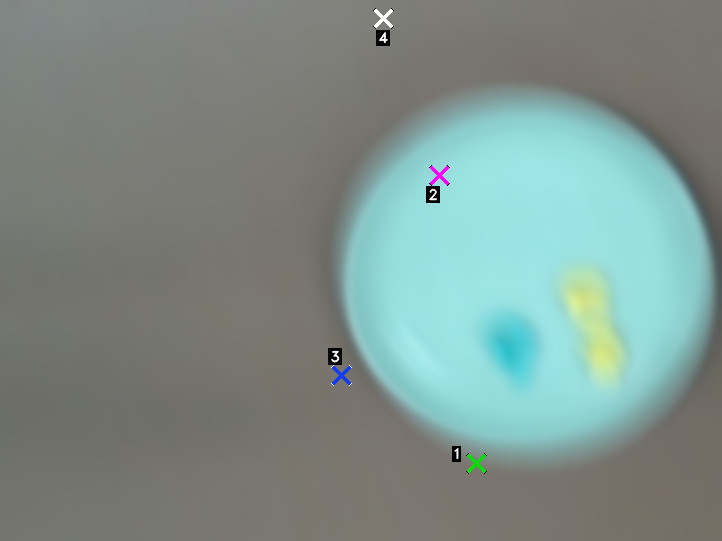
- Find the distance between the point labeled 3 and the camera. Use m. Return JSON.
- {"answer_m": 0.567}
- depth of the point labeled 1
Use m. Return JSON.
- {"answer_m": 0.562}
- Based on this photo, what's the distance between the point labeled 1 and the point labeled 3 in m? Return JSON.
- {"answer_m": 0.096}
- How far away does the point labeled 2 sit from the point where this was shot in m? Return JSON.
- {"answer_m": 0.514}
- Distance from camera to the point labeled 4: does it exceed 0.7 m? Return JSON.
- {"answer": false}
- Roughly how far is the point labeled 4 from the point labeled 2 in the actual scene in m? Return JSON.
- {"answer_m": 0.087}
